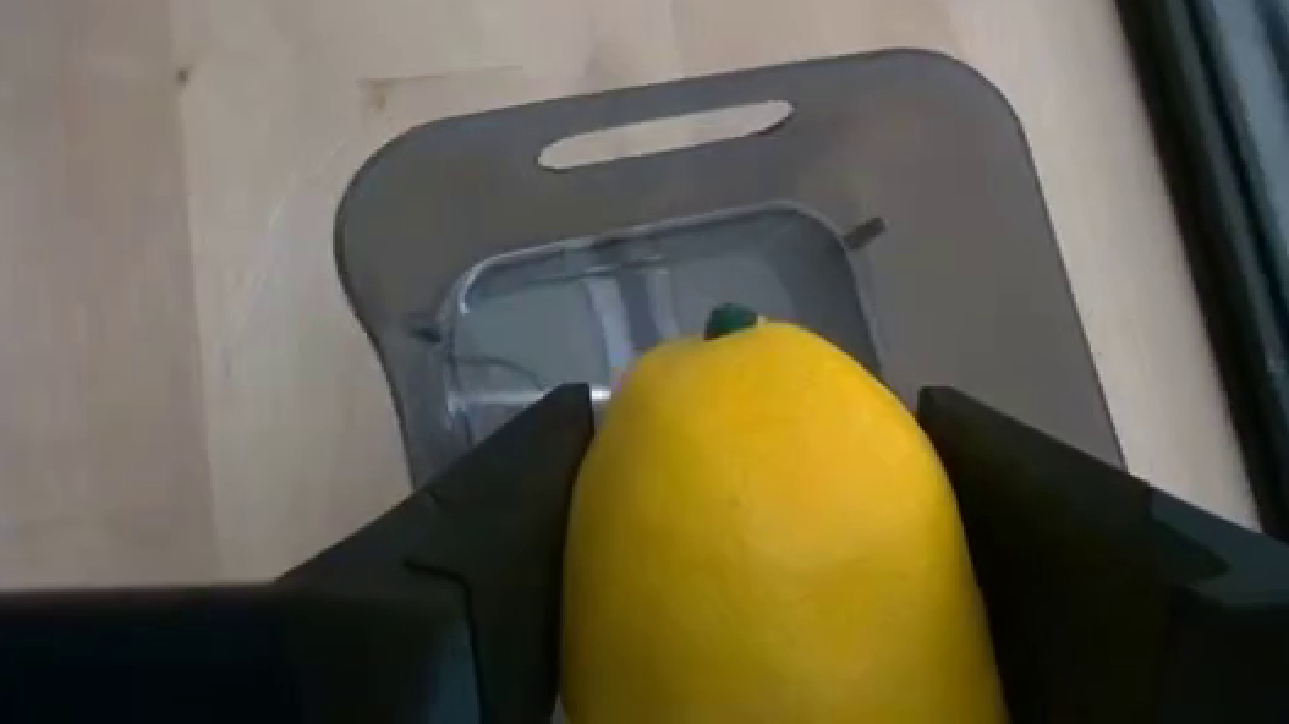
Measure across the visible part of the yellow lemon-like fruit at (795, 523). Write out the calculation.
Real size ≈ 4.1 cm
Edge pixels: (571, 523), (960, 523)
Size in the image = 960 − 571 = 389 px
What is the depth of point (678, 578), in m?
0.075
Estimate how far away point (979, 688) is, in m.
0.076
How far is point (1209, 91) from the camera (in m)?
0.260
